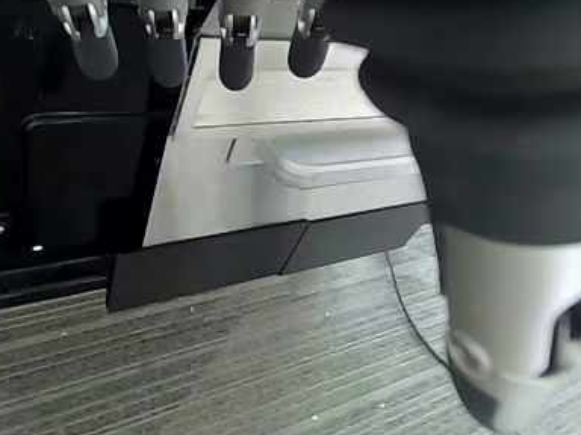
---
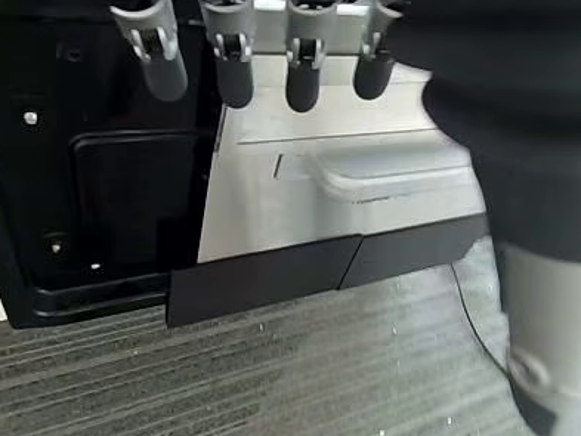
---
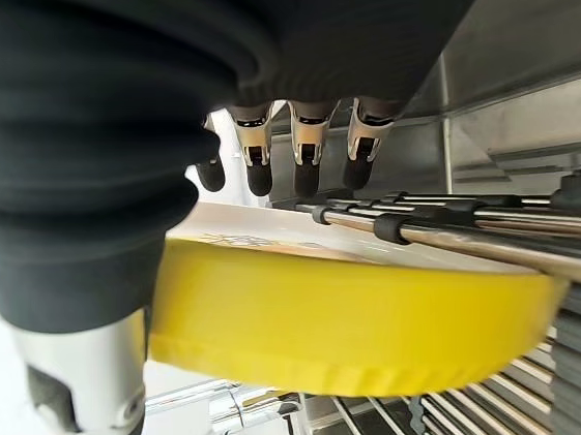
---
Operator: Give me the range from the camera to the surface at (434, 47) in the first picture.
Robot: 61 mm
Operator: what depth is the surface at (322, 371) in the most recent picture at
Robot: 94 mm
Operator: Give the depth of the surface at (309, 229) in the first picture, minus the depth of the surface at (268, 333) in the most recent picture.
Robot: 298 mm
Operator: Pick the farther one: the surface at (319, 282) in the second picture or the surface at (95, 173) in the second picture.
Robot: The surface at (319, 282) in the second picture
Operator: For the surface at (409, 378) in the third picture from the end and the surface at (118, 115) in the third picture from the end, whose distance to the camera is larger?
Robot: The surface at (409, 378) in the third picture from the end
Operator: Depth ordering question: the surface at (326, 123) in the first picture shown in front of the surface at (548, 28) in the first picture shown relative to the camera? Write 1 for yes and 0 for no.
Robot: 0
